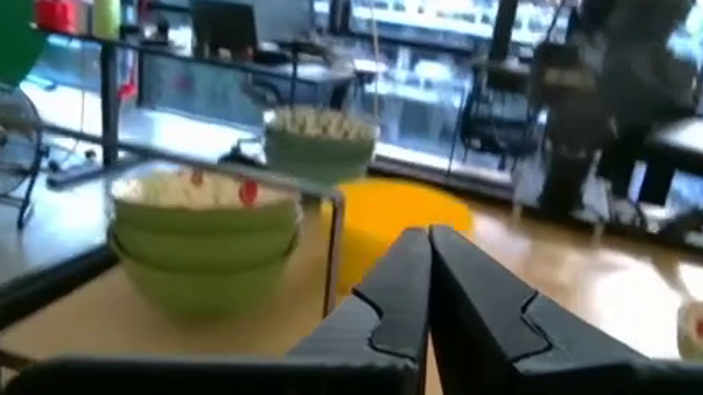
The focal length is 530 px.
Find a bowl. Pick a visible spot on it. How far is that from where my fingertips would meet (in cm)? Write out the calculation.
Where the fingertips would meet: at (416, 256), depth: about 11.0 cm
Bowl: at (188, 295), depth: about 30.2 cm
Forward = object depth - fingertip depth = 30.2 - 11.0 = 19.2 cm
Right of the fingertips: about -11.2 cm
Down from the fingertips: about 5.6 cm
Total distance = sqrt(forward^2 + right^2 + down^2) = sqrt(19.2^2 + (-11.2)^2 + 5.6^2) = 22.9 cm
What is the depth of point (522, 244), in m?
0.640
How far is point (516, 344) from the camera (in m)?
0.061
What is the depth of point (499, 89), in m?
1.263
